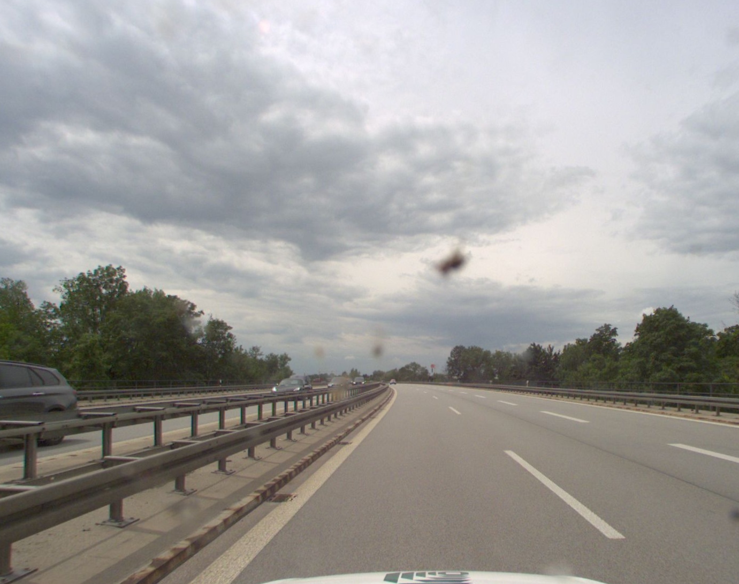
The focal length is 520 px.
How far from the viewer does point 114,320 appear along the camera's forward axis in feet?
200

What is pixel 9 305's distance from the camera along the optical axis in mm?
63118

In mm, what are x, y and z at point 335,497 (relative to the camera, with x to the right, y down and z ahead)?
(-428, 2588, 6394)

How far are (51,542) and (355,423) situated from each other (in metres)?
12.7

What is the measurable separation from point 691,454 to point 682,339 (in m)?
45.5

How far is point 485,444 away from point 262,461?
5.12 m

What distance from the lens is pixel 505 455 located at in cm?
930

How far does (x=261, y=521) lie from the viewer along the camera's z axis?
5.34 metres

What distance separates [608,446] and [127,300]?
63874 mm

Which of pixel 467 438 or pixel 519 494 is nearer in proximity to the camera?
pixel 519 494

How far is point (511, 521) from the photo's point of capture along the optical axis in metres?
4.88

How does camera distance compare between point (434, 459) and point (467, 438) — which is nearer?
point (434, 459)

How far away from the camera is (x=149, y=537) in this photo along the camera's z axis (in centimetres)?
440

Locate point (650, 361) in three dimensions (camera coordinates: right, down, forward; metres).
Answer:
(27.30, 6.50, 47.47)

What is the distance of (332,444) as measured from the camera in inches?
461

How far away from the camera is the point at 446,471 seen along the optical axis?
306 inches

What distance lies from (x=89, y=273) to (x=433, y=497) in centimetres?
7117

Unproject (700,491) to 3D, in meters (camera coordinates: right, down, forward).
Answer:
(4.18, 2.45, 5.87)

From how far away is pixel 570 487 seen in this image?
6.26 metres

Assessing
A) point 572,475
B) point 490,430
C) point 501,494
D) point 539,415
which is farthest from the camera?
point 539,415

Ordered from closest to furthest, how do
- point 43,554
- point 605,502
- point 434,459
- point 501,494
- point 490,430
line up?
point 43,554, point 605,502, point 501,494, point 434,459, point 490,430

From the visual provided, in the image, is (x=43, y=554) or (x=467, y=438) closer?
(x=43, y=554)

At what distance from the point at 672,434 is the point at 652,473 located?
5.73 meters
